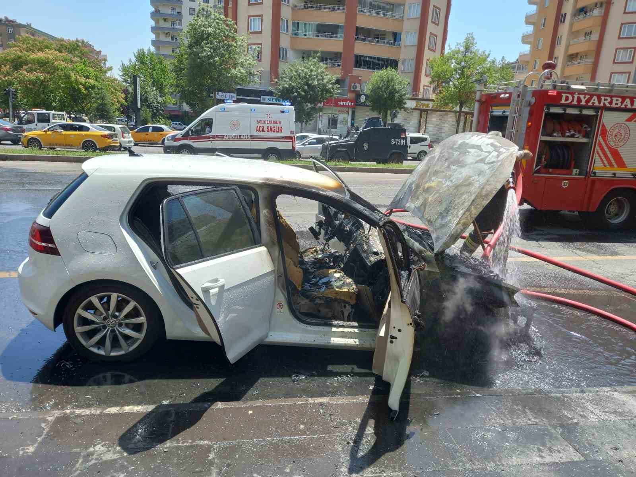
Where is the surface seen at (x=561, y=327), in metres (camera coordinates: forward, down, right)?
(4.73, 0.92, 2.52)

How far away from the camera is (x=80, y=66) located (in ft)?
119

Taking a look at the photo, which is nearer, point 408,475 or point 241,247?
point 408,475

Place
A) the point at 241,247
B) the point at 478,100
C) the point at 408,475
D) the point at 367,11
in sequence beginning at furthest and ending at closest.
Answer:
the point at 367,11 > the point at 478,100 > the point at 241,247 > the point at 408,475

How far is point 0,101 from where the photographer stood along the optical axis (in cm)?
4000

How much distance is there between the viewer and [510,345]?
4.20 m

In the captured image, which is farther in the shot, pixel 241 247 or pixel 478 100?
pixel 478 100

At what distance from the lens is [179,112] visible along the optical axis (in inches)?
2229

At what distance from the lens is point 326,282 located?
3.95 metres

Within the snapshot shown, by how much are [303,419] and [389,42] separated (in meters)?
50.6

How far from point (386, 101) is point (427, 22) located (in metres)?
12.8

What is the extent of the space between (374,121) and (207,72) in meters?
12.2

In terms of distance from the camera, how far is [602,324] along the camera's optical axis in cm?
488

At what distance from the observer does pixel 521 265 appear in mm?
6699

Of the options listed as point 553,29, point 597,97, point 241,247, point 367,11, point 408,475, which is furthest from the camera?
point 553,29

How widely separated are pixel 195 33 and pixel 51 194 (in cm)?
2522

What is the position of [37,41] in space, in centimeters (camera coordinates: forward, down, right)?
(3866, -1665, -2378)

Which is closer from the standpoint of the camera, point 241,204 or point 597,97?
point 241,204

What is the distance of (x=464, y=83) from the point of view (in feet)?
128

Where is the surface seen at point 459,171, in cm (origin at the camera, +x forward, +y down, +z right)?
(412, -61, 128)

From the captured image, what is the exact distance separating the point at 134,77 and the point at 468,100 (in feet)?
91.6

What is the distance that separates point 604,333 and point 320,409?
3300 millimetres

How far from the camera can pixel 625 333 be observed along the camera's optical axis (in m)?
4.69
